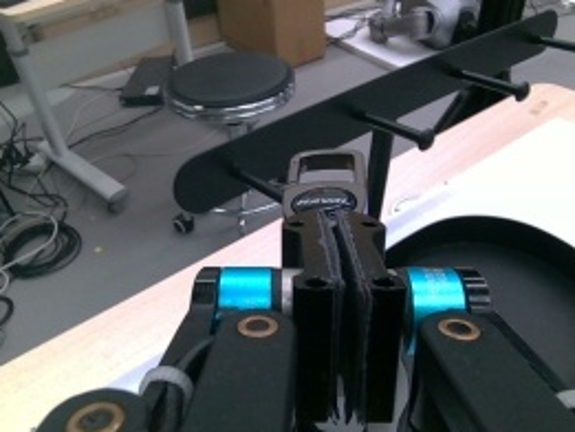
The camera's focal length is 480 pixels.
farther target (the spot at (x=126, y=278), the spot at (x=318, y=106)): The spot at (x=126, y=278)
the spot at (x=252, y=89) compared to the spot at (x=111, y=371), nearer: The spot at (x=111, y=371)
the spot at (x=252, y=89) / the spot at (x=474, y=5) distance: 154 cm
lens-to-spot at (x=221, y=305) distance: 8 cm
the spot at (x=432, y=406) / the spot at (x=111, y=371) distance: 33 cm
nearest pick (the spot at (x=432, y=406), the spot at (x=474, y=5)): The spot at (x=432, y=406)
the spot at (x=318, y=106)–the spot at (x=126, y=278) distance: 120 cm
